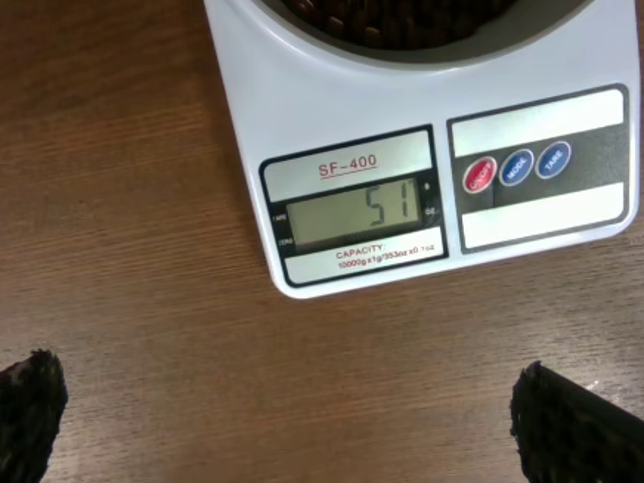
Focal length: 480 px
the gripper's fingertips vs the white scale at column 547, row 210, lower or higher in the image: lower
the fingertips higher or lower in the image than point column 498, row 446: higher
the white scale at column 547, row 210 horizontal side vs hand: right
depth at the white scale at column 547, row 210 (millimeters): 193
